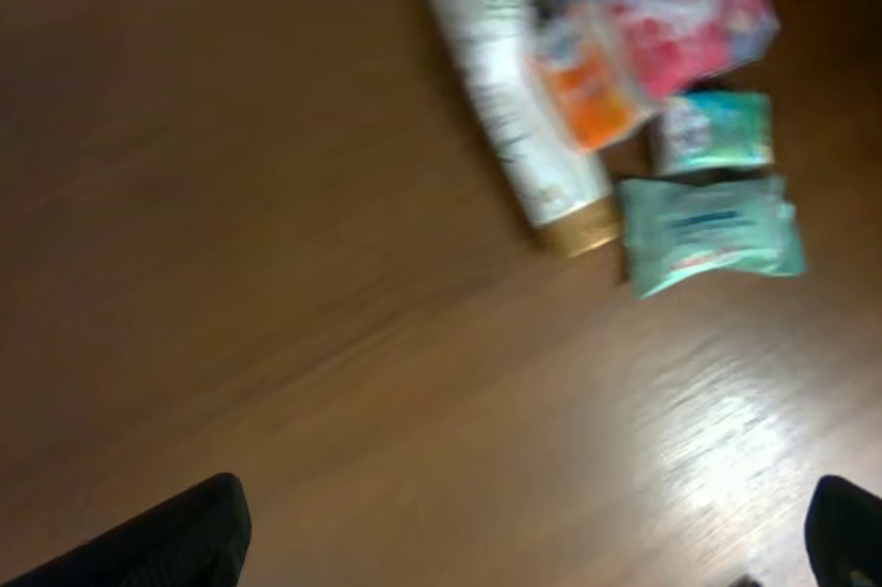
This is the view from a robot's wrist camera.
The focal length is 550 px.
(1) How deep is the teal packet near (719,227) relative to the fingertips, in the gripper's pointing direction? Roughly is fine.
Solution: That'd be 12 inches.
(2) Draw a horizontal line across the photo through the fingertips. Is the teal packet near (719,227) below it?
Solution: No.
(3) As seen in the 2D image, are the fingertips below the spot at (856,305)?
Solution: Yes.
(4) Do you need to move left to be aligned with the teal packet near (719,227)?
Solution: no
